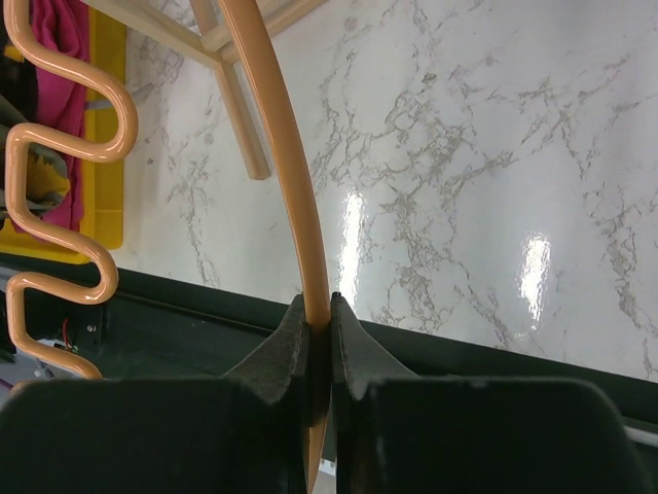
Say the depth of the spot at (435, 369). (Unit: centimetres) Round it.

Close to 37 centimetres.

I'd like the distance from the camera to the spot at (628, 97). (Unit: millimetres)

Roughly 298 millimetres.

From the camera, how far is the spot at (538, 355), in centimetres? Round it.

About 33 centimetres from the camera.

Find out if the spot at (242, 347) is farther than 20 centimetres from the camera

Yep

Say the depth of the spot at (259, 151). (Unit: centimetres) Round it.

42 centimetres or so.

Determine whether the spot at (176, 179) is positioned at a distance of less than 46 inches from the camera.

Yep

